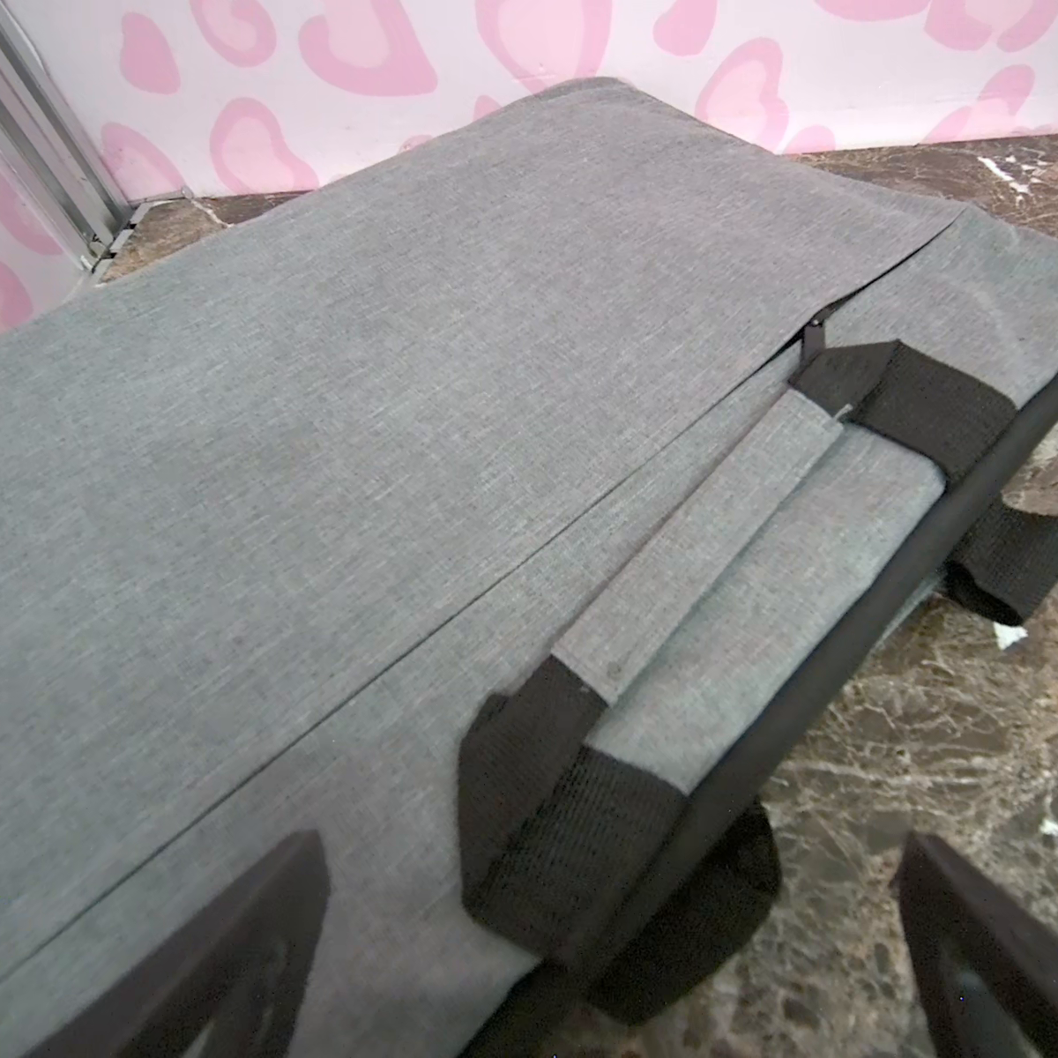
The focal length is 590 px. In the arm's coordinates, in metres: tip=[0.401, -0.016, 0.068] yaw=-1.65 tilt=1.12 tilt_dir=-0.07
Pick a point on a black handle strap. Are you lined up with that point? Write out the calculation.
Black handle strap: pixel (561, 816)
Where the gripper would land if lowered vertically: (612, 887)
Offset right in the picture ~ -0.010 m
Offset up in the picture ~ 0.011 m
Picture right, in the arm's axes = (cos(yaw), sin(yaw)) = (cos(-1.65), sin(-1.65)) = (-0.079, -0.997)
Picture up, in the arm's axes = (-sin(yaw), cos(yaw)) = (0.997, -0.079)
Move = offset right * picture right + offset up * picture up = -0.010 * (-0.079, -0.997) + 0.011 * (0.997, -0.079) = (0.012, 0.009) m
Goal = tip + move = (0.401, -0.016) + (0.012, 0.009) = (0.413, -0.007) m
Distance to move = sqrt(0.012**2 + 0.009**2) = 0.015 m
Lined up (within 0.02 m)? 0.015 < 0.02, so yes
